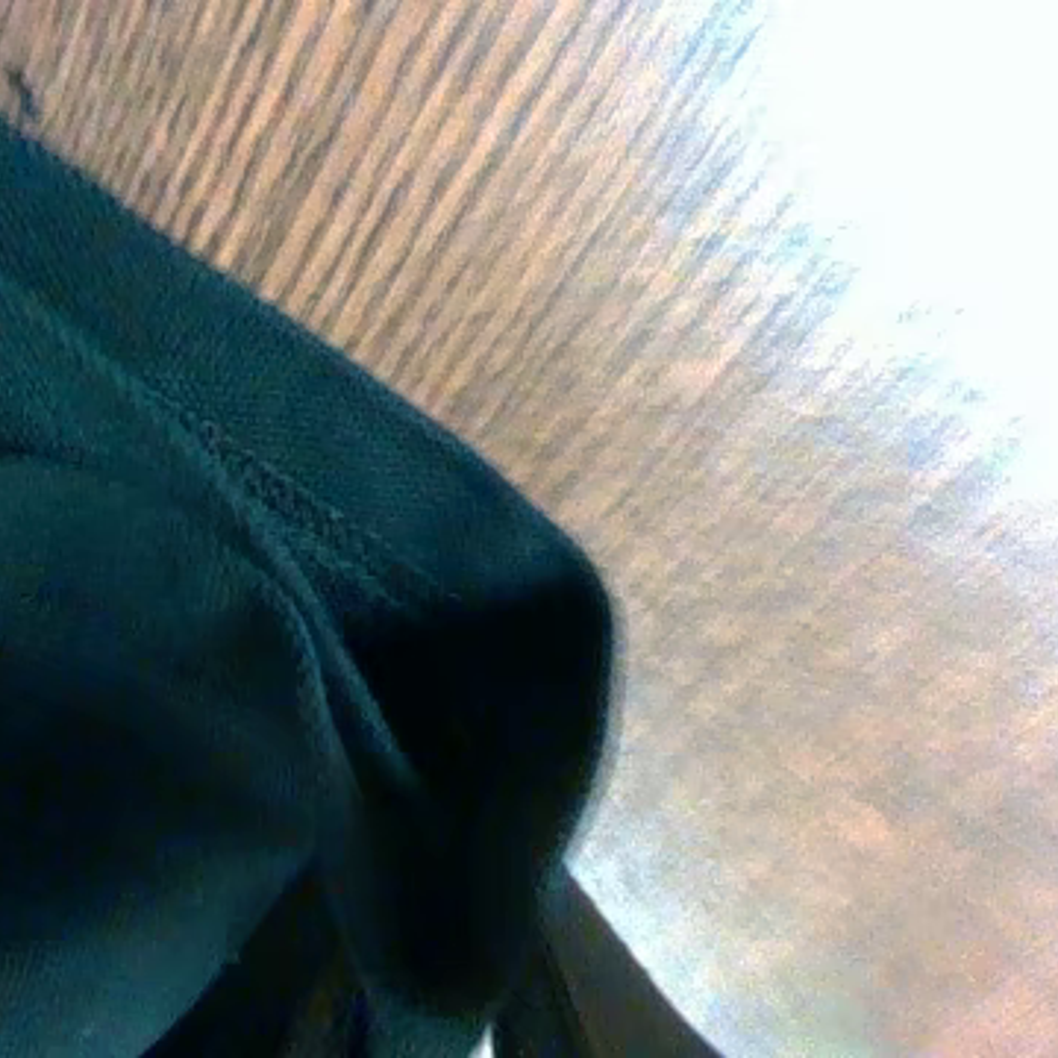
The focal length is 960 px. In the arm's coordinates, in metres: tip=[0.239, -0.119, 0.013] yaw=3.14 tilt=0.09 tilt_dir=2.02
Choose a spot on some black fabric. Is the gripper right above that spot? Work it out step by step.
Black fabric: pixel (57, 648)
Spot straight below the gripper: (423, 773)
Error right in the picture ≈ -0.040 m
Error up in the picture ≈ 0.013 m
Picture right, in the arm's axes = (cos(yaw), sin(yaw)) = (cos(3.14), sin(3.14)) = (-1.000, 0.002)
Picture up, in the arm's axes = (-sin(yaw), cos(yaw)) = (-0.002, -1.000)
Move = error right × picture right + error up × picture up = -0.040 × (-1.000, 0.002) + 0.013 × (-0.002, -1.000) = (0.040, -0.013) m
Goal = tip + move = (0.239, -0.119) + (0.040, -0.013) = (0.279, -0.132) m
Length of the move = √(0.040² + (-0.013)²) = 0.042 m
Lined up (within 0.02 m)? 0.042 ≥ 0.02, so no
